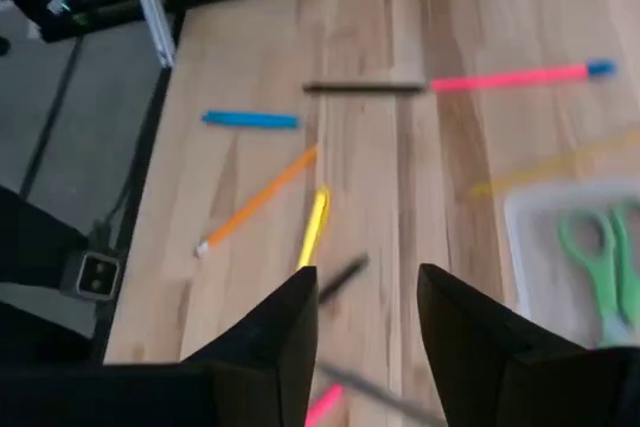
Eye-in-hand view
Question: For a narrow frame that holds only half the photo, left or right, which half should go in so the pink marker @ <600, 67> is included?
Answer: right

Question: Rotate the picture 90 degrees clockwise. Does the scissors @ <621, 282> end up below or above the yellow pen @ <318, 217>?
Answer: below

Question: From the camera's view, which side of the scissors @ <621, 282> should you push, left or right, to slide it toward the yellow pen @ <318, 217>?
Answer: right

